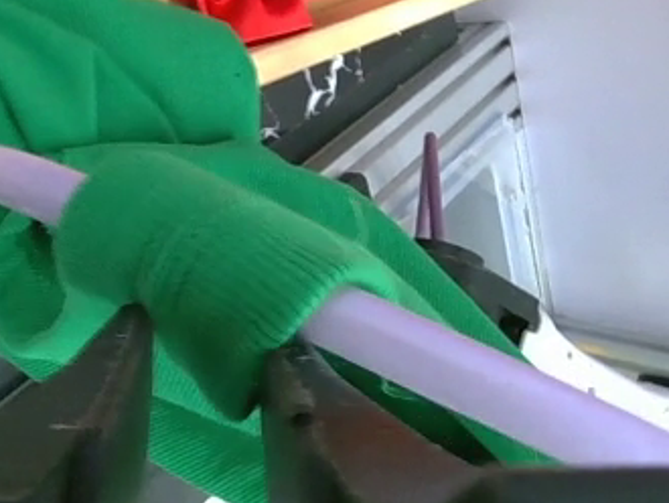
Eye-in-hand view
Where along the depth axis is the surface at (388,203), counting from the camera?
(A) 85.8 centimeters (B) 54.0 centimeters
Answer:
(B) 54.0 centimeters
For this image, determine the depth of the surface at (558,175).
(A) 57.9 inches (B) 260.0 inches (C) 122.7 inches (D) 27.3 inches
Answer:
(D) 27.3 inches
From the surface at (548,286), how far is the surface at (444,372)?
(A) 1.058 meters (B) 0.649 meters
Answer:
(B) 0.649 meters
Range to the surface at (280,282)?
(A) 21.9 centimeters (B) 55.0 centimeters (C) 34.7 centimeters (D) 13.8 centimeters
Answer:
(D) 13.8 centimeters
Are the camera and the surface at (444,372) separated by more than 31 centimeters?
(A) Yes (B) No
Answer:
(B) No
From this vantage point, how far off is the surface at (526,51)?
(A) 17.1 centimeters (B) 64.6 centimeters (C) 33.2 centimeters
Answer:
(B) 64.6 centimeters
